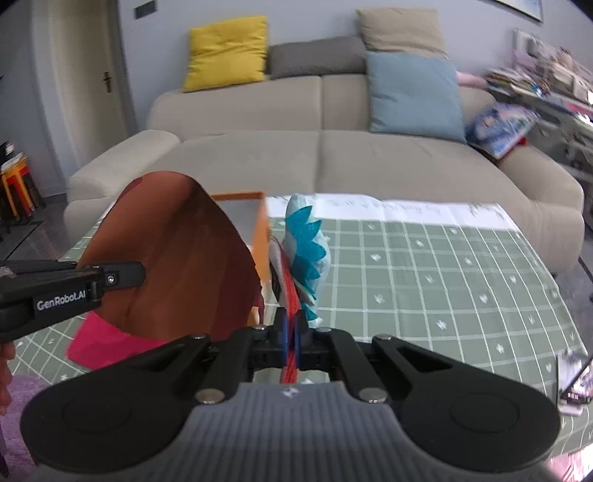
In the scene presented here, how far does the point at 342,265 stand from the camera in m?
0.461

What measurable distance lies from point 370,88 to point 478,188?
2.165ft

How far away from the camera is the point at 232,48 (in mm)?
1075

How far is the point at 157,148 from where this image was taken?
3.640 feet

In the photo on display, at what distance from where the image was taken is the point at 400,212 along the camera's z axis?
1.908 ft

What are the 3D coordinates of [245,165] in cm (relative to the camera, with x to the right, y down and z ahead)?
(-14.7, -26.6, 83.6)

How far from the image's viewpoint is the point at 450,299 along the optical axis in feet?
1.255

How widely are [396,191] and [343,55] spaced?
0.832m

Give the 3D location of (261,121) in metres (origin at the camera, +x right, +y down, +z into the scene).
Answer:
(-0.146, -0.595, 1.184)

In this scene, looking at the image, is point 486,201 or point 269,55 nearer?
point 486,201

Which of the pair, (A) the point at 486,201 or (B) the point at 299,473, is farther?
(A) the point at 486,201

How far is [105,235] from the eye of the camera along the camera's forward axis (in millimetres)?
166

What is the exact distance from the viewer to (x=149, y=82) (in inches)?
51.11

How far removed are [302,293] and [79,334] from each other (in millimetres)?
263

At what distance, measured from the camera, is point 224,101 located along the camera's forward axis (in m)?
1.173

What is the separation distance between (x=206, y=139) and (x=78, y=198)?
620mm

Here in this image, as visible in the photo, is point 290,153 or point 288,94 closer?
point 290,153
